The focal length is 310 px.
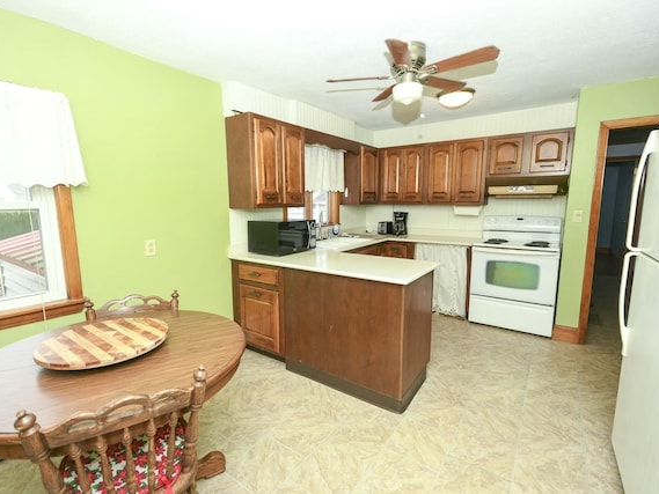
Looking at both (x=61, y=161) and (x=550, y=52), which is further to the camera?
(x=550, y=52)

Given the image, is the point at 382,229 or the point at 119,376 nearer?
the point at 119,376

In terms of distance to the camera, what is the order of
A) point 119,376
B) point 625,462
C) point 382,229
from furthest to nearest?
point 382,229, point 625,462, point 119,376

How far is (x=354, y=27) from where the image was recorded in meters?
1.85

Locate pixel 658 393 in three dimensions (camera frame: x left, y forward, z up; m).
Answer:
(-1.22, 1.17, -0.55)

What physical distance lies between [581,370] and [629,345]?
4.28 ft

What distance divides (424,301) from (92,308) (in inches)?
79.9

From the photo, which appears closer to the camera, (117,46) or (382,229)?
(117,46)

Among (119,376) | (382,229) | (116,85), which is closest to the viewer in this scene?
(119,376)

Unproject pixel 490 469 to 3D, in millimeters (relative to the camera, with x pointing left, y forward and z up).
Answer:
(-841, 1642, -1161)

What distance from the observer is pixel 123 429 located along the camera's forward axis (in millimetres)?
864

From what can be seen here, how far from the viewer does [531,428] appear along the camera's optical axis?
6.33ft

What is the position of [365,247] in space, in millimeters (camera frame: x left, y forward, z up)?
(-398, 3479, 0)

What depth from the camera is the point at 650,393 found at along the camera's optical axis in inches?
48.9

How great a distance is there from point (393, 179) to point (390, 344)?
2692 millimetres

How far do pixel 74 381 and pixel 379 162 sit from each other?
3.88 metres

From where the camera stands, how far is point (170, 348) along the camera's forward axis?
4.35 feet

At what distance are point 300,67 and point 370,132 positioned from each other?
231 cm

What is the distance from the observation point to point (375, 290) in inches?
80.1

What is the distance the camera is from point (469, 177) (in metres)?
3.68

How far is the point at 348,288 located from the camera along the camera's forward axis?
2149mm

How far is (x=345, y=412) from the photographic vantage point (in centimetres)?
209

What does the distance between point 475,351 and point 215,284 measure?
2.46 metres
